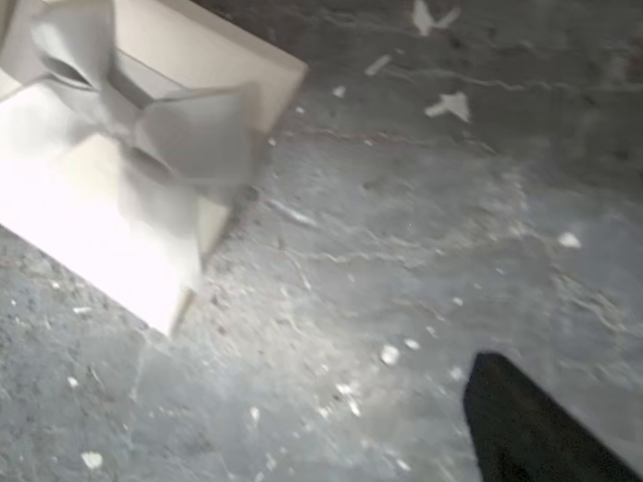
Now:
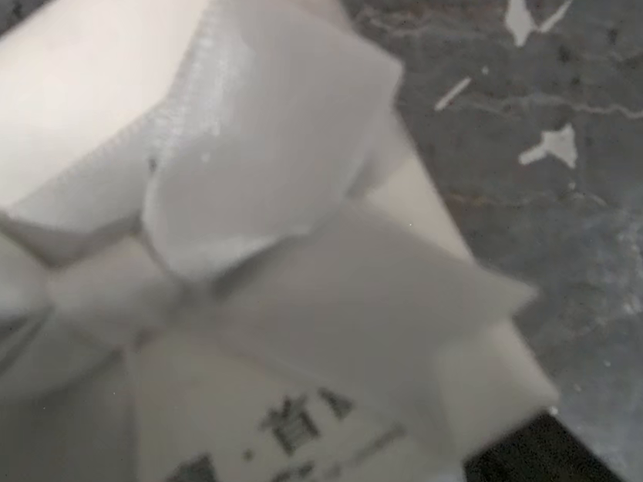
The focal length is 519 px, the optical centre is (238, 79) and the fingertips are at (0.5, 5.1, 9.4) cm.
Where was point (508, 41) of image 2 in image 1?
[415, 33]
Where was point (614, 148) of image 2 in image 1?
[497, 110]
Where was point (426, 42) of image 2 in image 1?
[360, 31]
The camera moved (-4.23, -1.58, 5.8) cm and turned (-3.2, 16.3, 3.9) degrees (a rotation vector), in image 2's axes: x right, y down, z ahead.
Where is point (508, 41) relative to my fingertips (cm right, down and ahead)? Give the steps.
Match in image 1: (415, 33)
Lens distortion: small
Without the rotation = (415, 33) rotated by (3.2, -16.3, -3.9) degrees = (257, 0)
Shift in x = 257 - 508 = -251 px
Pixels from centre = 257 - 238 = 19 px
Depth = (focal length * move right - pixels from centre * move ahead) / shift = (519 * (-4.23) - 19 * 5.8) / (-251) = (-2195.37 - 110.2) / (-251) = -2305.57 / (-251) = 9.2 cm
Right of the camera = (x - centre x) * depth / focal length = (508 - 238) * 9.2 / 519 = 4.8 cm
Down from the camera = (y - centre y) * depth / focal length = (41 - 79) * 9.2 / 519 = -0.7 cm
Offset = (right, down, depth) - fingertips = (4.8, -0.7, 9.2) - (0.5, 5.1, 9.4) = (4.3, -5.8, -0.2) cm
Between the fingers? no
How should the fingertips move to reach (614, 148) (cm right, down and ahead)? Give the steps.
Match in image 1: (497, 110)
Lens distortion: small
Without the rotation = (497, 110) rotated by (3.2, -16.3, -3.9) degrees = (332, 68)
Shift in x = 332 - 614 = -282 px
Pixels from centre = 332 - 238 = 94 px
Depth = (focal length * move right - pixels from centre * move ahead) / shift = (519 * (-4.23) - 94 * 5.8) / (-282) = (-2195.37 - 545.2) / (-282) = -2740.57 / (-282) = 9.7 cm
Right of the camera = (x - centre x) * depth / focal length = (614 - 238) * 9.7 / 519 = 7.0 cm
Down from the camera = (y - centre y) * depth / focal length = (148 - 79) * 9.7 / 519 = 1.3 cm
Offset = (right, down, depth) - fingertips = (7.0, 1.3, 9.7) - (0.5, 5.1, 9.4) = (6.5, -3.8, 0.3) cm
Between the fingers? no
